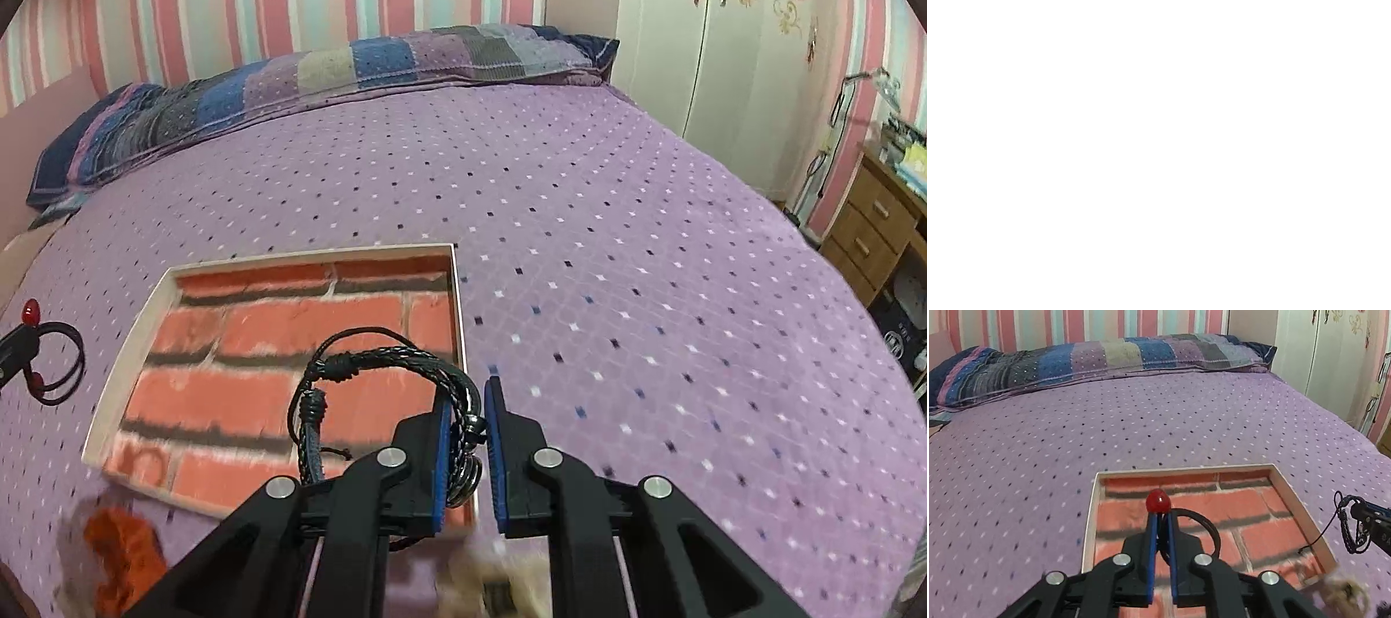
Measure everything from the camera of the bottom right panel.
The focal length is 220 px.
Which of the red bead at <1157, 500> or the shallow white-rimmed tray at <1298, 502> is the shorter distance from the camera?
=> The red bead.
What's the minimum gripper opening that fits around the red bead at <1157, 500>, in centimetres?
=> 1.4 cm.
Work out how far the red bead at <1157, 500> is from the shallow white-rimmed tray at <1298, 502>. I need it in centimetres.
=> 29.8 cm.
